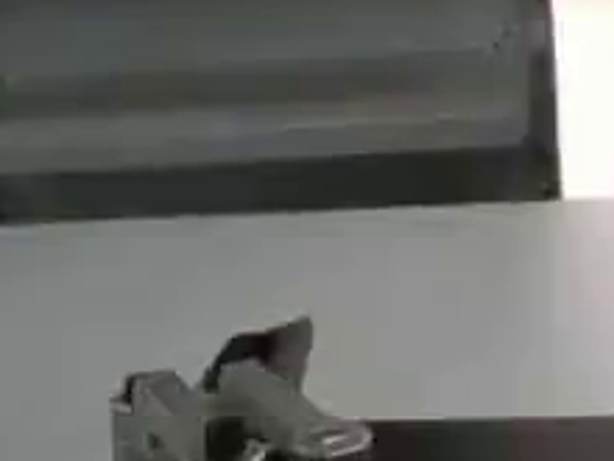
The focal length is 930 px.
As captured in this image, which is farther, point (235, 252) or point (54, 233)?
point (54, 233)

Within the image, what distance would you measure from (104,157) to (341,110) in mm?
283

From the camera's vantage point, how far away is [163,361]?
0.428 meters

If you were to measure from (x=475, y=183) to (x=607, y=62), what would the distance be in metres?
0.272

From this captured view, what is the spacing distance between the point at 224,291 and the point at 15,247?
0.182 metres

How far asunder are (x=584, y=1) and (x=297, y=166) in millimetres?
502

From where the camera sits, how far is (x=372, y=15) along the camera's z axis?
53.97 inches

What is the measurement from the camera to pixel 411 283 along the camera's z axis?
470 mm

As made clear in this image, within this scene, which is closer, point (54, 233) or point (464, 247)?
point (464, 247)

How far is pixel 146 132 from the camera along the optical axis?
1.165 m

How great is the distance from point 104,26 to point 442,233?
1.073m

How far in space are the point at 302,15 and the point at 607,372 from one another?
1.113 metres

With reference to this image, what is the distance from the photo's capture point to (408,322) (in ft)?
1.406

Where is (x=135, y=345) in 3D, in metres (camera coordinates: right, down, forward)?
(-0.076, 0.051, 0.451)

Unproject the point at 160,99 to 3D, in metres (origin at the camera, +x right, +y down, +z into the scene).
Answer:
(-0.195, -0.182, 1.315)

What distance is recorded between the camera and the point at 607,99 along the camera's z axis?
4.491 ft

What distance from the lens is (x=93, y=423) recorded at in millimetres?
387

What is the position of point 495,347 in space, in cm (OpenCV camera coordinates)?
(8.1, 5.0, 39.2)

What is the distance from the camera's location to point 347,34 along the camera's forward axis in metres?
1.391

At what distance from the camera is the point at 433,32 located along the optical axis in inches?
53.41
